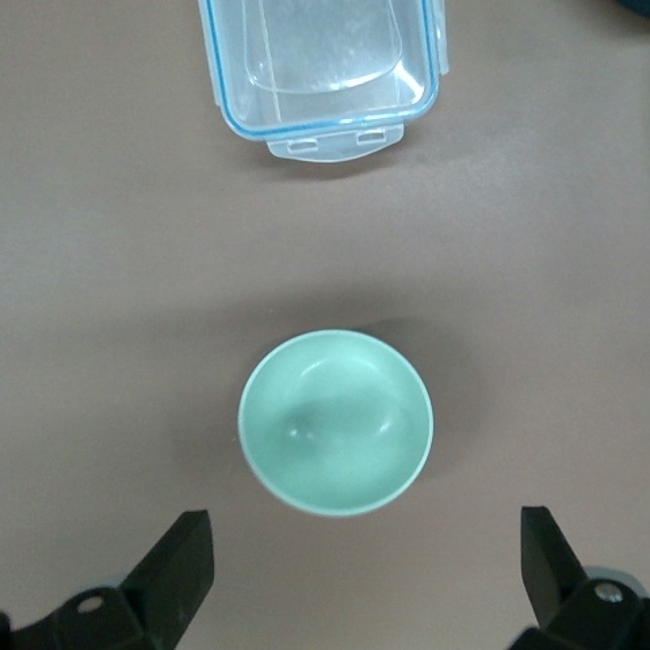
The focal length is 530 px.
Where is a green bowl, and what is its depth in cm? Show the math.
Location: (336, 419)
Edge pixels: (239, 423), (432, 423)
Size in the image = 432 - 239 = 193 px
Physical size: about 13.6 cm
Depth = focal length * physical size / size in the image = 530 * 13.6 / 193 = 37.3 cm
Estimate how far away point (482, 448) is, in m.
0.41
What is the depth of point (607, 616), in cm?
9.6
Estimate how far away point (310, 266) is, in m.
0.39
